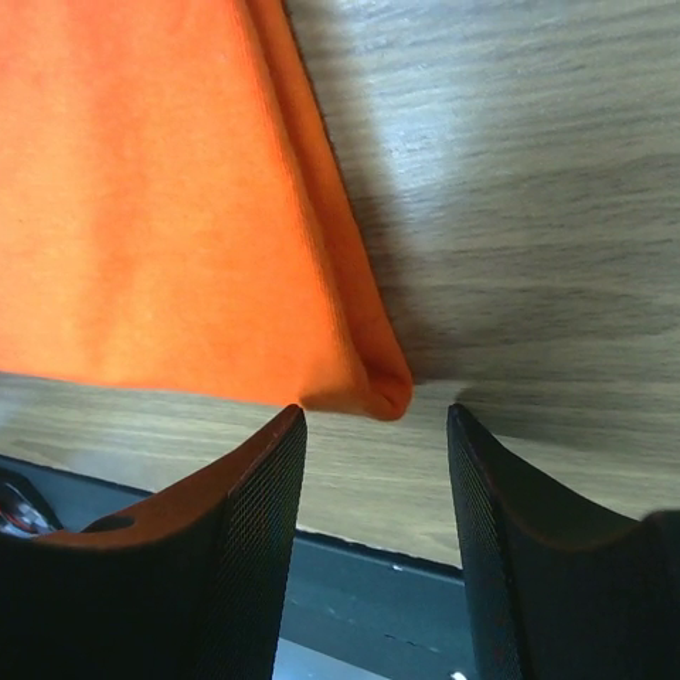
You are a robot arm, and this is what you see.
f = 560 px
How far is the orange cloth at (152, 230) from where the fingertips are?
7.7 centimetres
